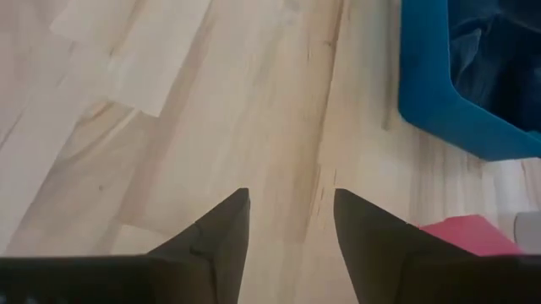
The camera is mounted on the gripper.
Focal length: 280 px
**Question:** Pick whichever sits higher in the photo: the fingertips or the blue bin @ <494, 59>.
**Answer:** The blue bin @ <494, 59>

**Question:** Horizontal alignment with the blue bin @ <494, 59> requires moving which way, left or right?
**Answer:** Right

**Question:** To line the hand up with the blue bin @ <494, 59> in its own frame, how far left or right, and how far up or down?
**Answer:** 25.2 cm right; 4.7 cm up

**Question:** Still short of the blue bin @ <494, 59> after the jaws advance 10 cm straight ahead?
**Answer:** Yes

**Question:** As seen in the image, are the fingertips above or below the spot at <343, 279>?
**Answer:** Above

